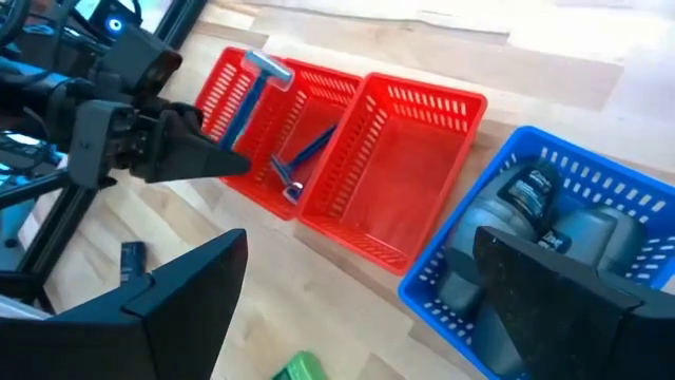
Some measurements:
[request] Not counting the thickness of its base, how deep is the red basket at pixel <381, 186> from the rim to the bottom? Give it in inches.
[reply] 2.2
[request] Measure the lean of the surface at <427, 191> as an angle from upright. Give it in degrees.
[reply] 88
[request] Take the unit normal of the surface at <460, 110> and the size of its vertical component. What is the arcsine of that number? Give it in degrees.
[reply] 12
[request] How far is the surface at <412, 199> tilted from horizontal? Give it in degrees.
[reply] 0
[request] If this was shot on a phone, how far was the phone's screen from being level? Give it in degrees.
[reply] 33
